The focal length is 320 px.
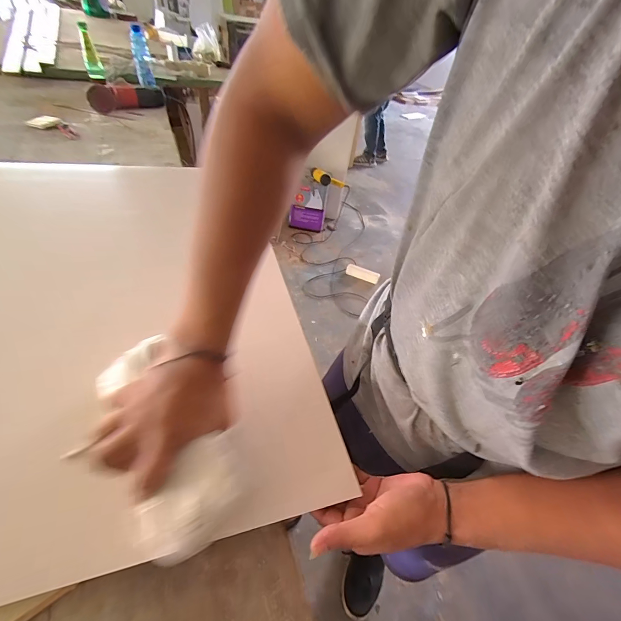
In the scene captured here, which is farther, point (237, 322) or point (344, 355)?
point (344, 355)

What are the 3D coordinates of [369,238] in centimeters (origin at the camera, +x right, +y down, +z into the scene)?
(42.1, -51.1, 228.9)

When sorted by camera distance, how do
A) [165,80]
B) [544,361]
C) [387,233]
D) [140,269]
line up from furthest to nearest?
[387,233], [165,80], [140,269], [544,361]

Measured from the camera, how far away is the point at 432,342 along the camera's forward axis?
9.52 inches

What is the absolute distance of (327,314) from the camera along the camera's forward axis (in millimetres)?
1720

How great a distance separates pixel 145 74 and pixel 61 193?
0.948m

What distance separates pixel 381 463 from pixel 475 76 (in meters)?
0.489

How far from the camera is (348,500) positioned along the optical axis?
1.036 ft

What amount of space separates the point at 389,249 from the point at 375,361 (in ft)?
6.123

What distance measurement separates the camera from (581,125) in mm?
120

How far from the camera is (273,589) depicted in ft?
0.944

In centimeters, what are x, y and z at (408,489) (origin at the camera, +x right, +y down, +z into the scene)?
(9.2, 16.8, 30.2)

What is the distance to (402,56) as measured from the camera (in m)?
0.180

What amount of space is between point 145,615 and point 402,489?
0.795 feet

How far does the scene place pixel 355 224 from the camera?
248.2 cm

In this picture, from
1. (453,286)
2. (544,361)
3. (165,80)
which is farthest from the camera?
(165,80)

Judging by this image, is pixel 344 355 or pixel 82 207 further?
pixel 82 207

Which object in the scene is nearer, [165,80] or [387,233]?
[165,80]

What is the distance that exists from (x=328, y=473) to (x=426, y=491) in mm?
93

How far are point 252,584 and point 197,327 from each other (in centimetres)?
23.6

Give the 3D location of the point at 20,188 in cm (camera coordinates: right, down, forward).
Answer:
(-65.5, -27.7, 72.8)

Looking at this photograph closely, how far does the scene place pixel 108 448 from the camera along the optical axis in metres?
0.266

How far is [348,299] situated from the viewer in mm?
1801
